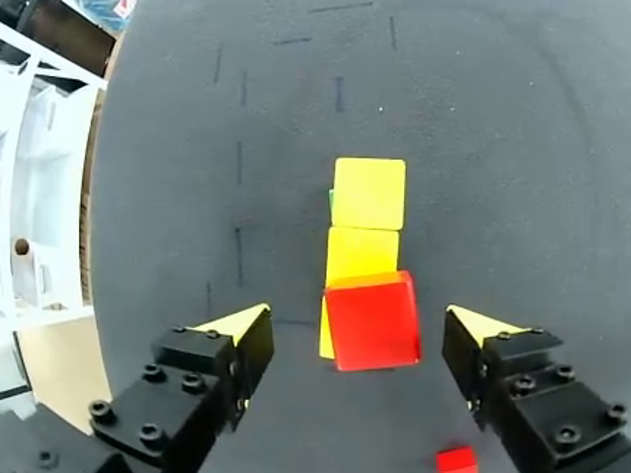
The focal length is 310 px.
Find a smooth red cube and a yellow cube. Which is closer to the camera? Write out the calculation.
Smooth red cube: at (369, 309), depth ≈ 10.8 cm
Yellow cube: at (366, 185), depth ≈ 13.3 cm
Compare the depths: 10.8 < 13.3
Closer: smooth red cube
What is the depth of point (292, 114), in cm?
23.6
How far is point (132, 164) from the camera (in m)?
0.25
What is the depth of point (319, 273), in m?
0.22
